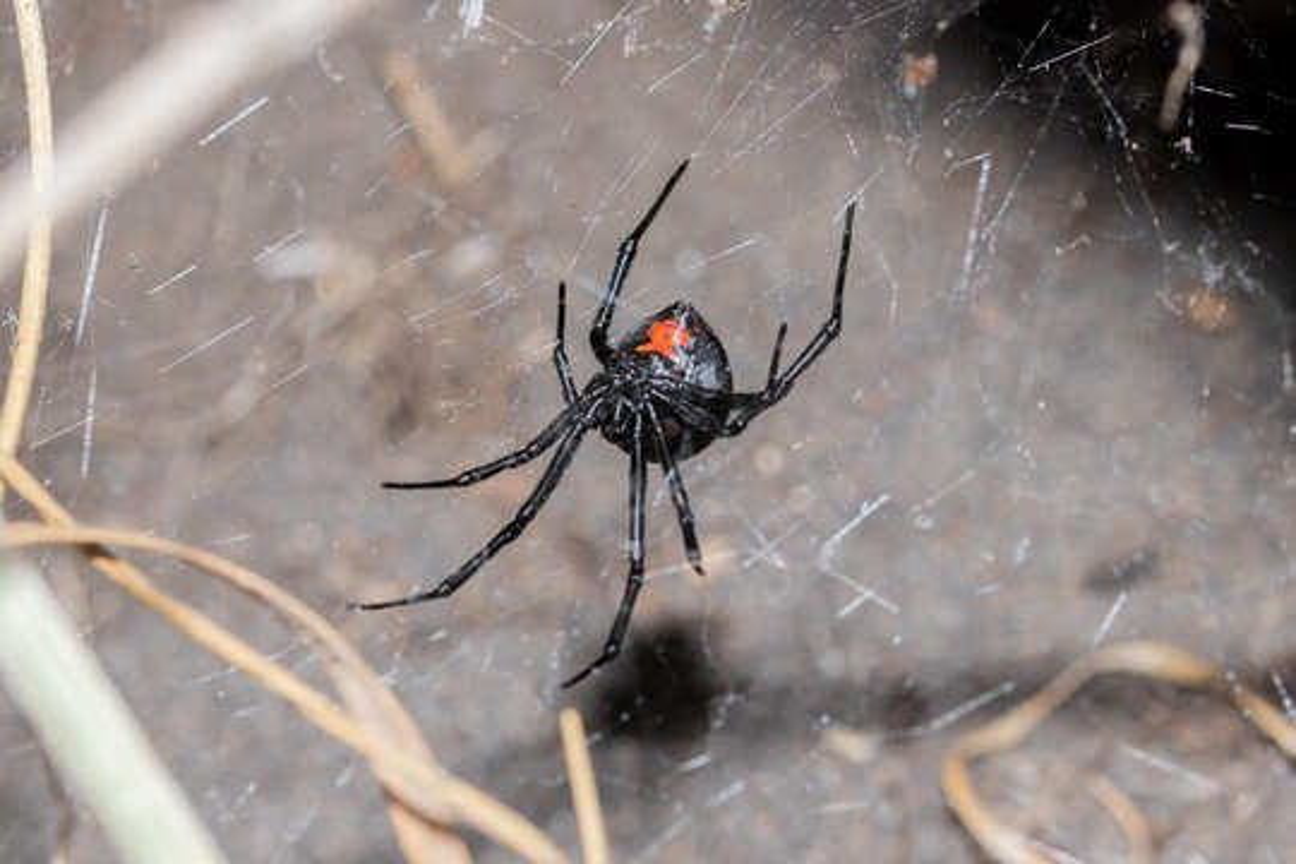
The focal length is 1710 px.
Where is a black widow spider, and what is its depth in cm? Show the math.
Location: (634, 416)
Opposite edges: (385, 608), (850, 205)
Size in pixels = √((850 − 385)² + (608 − 205)²) = 615 px
Real size ≈ 3.6 cm
Depth = focal length × real size ÷ size in pixels = 1710 × 3.6 ÷ 615 = 10.0 cm
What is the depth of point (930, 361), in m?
0.117
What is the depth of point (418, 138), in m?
0.108
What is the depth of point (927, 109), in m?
0.099
